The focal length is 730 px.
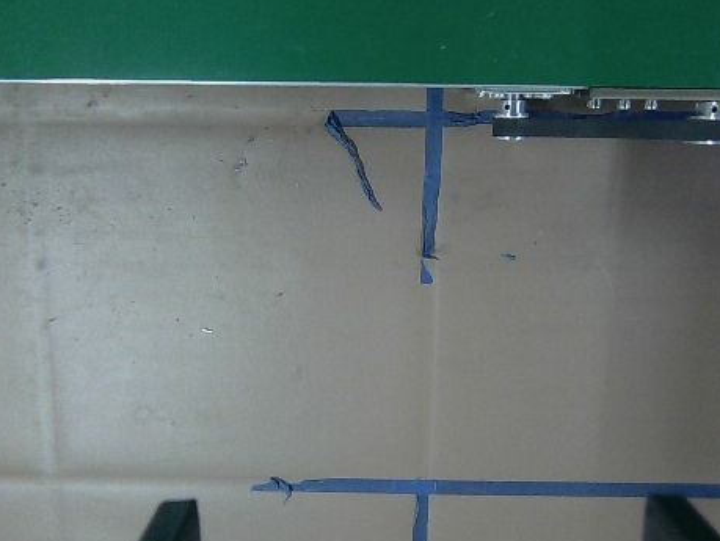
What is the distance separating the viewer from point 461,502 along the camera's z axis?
1.596ft

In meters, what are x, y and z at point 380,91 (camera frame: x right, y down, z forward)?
(0.012, -0.107, 0.431)

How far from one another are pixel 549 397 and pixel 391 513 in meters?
0.131

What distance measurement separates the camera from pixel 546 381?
1.532 feet

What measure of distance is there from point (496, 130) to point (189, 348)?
237 mm

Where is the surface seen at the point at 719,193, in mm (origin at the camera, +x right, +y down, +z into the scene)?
(219, -47, 438)

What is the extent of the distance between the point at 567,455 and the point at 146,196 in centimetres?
31.7

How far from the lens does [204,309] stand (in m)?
0.464

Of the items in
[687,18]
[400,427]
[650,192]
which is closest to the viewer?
[687,18]

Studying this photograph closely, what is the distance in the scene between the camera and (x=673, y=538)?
5.22 inches

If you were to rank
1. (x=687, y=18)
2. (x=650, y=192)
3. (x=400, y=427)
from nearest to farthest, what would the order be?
(x=687, y=18), (x=650, y=192), (x=400, y=427)

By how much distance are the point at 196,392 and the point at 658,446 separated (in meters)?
0.302

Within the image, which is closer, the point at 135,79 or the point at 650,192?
the point at 135,79

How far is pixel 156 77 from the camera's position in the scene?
14.38 inches

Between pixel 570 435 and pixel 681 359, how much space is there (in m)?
0.086

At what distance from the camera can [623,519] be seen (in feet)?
1.593

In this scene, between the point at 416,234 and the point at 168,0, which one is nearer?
the point at 168,0

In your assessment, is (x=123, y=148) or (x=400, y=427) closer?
(x=123, y=148)

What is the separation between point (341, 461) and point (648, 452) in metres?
0.201

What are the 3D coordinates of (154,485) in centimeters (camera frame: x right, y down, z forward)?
(-13.7, 14.4, 49.1)

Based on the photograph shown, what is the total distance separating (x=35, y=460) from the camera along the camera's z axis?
0.490 m

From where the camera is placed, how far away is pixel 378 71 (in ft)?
1.186

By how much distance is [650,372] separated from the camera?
463mm
